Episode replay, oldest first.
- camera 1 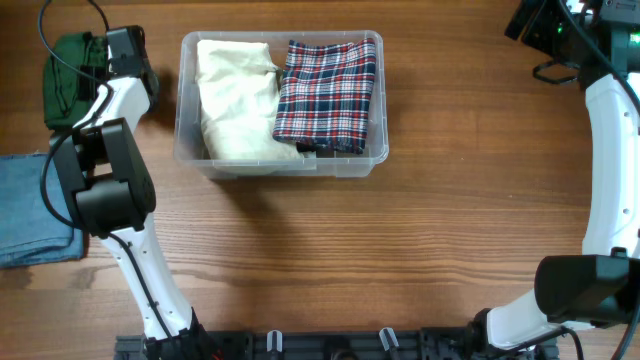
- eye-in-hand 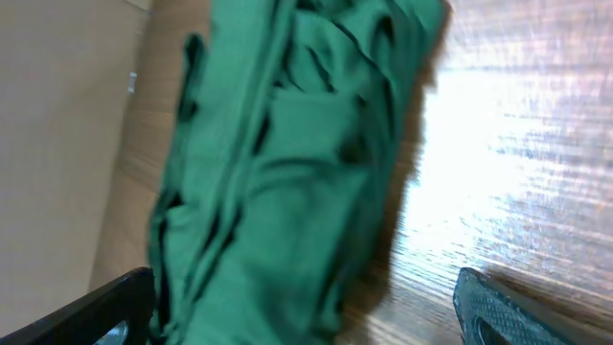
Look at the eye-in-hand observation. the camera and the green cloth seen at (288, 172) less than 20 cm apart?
yes
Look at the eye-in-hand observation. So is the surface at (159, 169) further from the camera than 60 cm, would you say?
no
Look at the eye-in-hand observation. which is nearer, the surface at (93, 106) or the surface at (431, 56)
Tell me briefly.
That's the surface at (431, 56).
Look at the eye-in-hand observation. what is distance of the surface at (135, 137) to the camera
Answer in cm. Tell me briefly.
About 30.7 cm.
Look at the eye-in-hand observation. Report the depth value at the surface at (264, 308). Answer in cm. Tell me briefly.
11.4 cm from the camera.
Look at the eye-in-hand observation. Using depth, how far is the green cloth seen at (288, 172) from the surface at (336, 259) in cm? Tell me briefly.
roughly 3.6 cm
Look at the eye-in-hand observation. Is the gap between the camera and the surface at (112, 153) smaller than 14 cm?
no
